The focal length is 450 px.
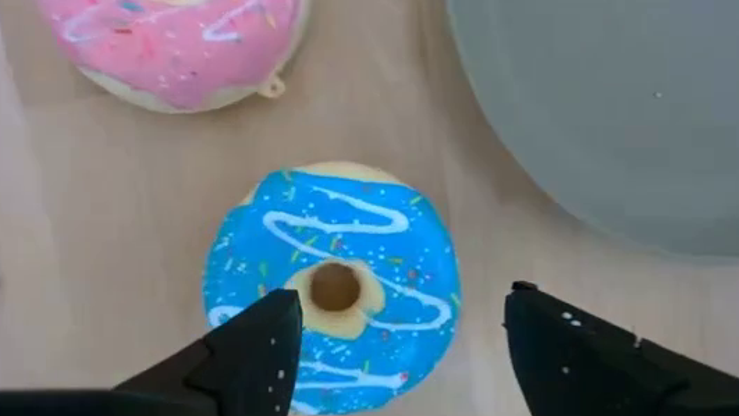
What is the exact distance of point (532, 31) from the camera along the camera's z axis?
159 mm

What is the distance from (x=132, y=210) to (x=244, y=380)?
0.11 metres

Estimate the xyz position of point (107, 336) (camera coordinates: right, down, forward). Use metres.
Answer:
(-0.095, 0.046, 0.158)

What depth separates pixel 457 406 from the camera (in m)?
0.17

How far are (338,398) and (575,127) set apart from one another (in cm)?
12.3

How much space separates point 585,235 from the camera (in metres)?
0.17

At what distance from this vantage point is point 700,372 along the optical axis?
0.212 ft

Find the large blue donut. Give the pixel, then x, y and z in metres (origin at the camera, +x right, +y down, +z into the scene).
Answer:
(333, 290), at (-0.012, 0.027, 0.150)

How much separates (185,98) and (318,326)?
7.9 cm

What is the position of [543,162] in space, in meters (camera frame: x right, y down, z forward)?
(0.058, -0.015, 0.153)

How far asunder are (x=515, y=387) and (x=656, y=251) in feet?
0.23

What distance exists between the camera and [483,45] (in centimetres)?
15.1

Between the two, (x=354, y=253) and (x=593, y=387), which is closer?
(x=593, y=387)

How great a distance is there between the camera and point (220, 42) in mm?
127

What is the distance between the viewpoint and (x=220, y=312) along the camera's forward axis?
0.14 metres

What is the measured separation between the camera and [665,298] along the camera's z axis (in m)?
0.18

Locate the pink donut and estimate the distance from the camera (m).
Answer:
[170,25], 0.126 m

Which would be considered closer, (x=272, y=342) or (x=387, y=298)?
(x=272, y=342)

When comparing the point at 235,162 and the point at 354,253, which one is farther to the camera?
the point at 235,162
